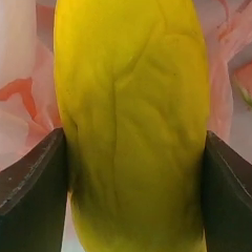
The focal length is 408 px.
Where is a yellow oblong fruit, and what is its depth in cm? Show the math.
Location: (131, 100)
Edges: (63, 126), (207, 119)
Size in the image = √((207 − 63)² + (126 − 119)²) = 144 px
Actual size ≈ 4.4 cm
Distance from the camera = focal length × actual size / size in the image = 408 × 4.4 / 144 = 12.5 cm
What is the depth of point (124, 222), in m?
0.123
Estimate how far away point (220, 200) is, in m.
0.103
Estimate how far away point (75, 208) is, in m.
0.133
